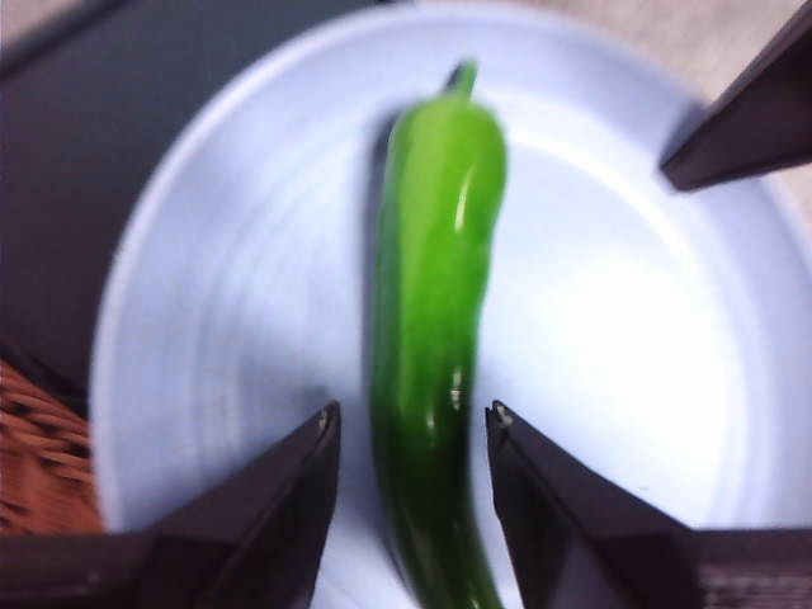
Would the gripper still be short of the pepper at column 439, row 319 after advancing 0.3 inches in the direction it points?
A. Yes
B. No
A
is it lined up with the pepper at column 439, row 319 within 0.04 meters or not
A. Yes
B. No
A
